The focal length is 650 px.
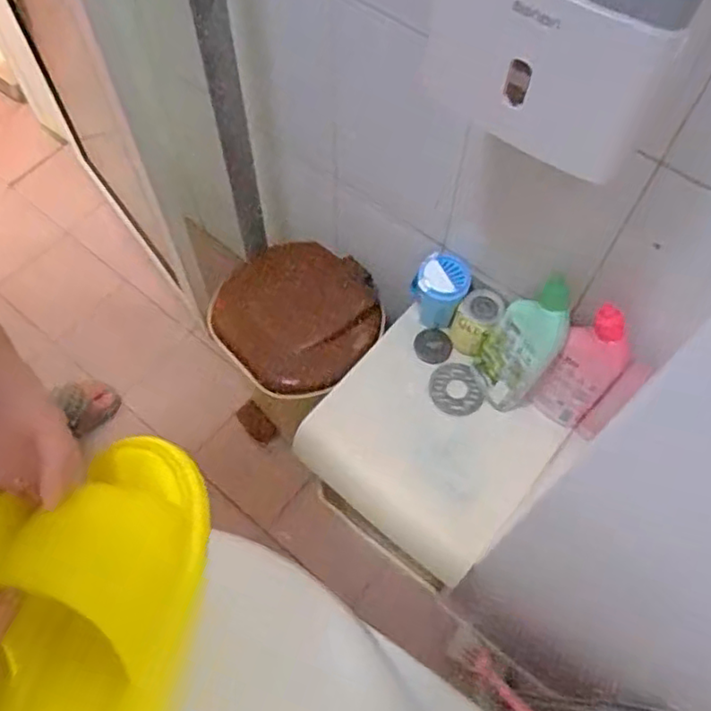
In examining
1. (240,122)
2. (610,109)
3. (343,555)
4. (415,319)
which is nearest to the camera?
(610,109)

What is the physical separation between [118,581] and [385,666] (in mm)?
438

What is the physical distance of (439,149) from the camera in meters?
0.787

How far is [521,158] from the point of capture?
70.4cm

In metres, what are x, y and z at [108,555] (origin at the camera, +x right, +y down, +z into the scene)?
(-0.148, 0.120, 0.390)

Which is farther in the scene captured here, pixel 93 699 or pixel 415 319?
pixel 415 319

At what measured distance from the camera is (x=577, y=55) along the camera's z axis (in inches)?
19.42

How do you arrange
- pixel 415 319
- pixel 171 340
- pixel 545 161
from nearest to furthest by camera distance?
pixel 545 161, pixel 415 319, pixel 171 340

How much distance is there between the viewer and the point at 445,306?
3.223 ft

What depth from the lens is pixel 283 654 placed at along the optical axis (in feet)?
2.338

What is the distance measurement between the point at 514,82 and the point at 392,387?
51.5cm

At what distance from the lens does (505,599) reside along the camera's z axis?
0.952 meters

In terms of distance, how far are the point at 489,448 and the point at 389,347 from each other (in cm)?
20.9

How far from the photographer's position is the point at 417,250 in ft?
3.138

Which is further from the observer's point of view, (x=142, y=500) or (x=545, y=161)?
(x=545, y=161)

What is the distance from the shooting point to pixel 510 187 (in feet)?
2.464

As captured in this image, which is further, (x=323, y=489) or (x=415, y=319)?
(x=323, y=489)

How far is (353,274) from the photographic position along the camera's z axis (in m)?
1.059

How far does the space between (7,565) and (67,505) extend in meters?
0.049

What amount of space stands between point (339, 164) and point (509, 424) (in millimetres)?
440

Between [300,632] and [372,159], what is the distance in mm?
606

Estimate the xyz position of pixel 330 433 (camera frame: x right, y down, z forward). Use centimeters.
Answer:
(-3.5, 11.1, 91.9)

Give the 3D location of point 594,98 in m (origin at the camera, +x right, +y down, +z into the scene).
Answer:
(0.197, -0.212, 0.544)
